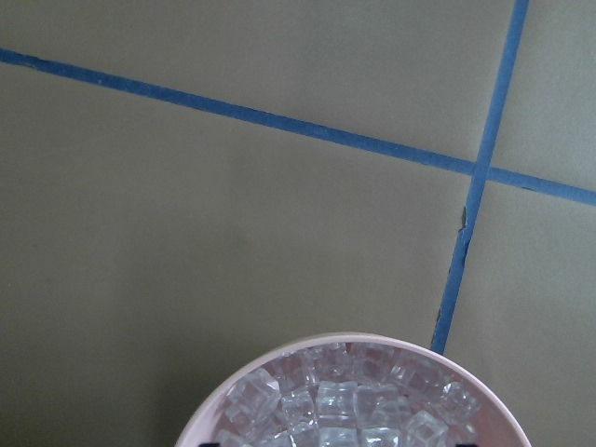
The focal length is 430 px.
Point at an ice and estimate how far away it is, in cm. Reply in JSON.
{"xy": [333, 396], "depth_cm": 26.2}
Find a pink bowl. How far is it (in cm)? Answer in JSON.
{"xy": [497, 427], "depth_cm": 23.6}
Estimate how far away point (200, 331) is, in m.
0.32
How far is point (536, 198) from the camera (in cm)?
31.7
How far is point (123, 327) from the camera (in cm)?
32.1
